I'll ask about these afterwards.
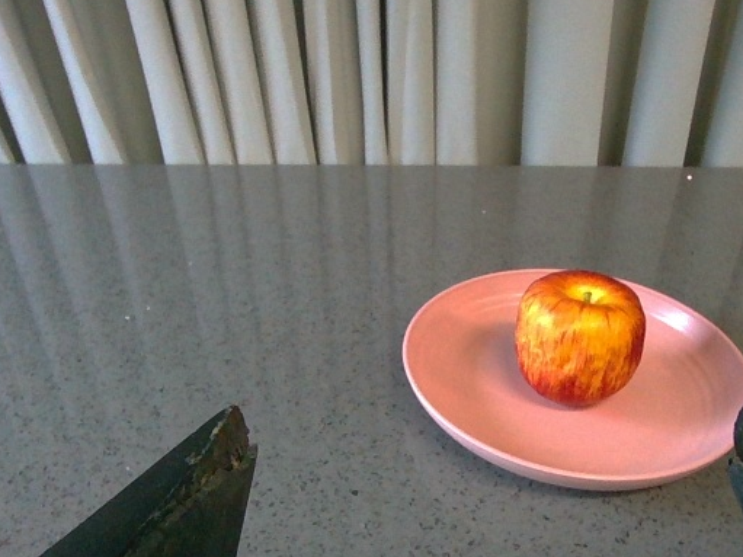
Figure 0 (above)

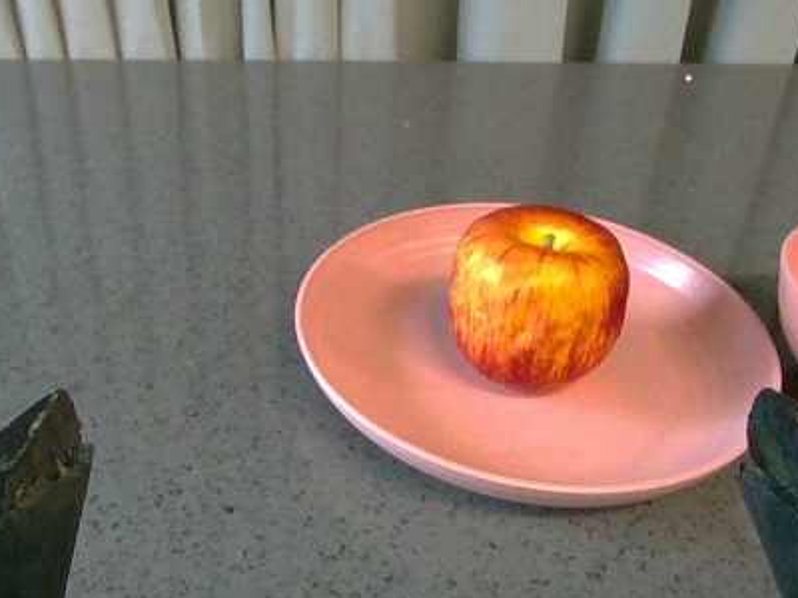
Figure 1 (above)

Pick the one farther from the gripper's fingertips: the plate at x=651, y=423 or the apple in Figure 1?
the plate

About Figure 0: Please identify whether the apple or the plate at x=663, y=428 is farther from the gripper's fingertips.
the plate

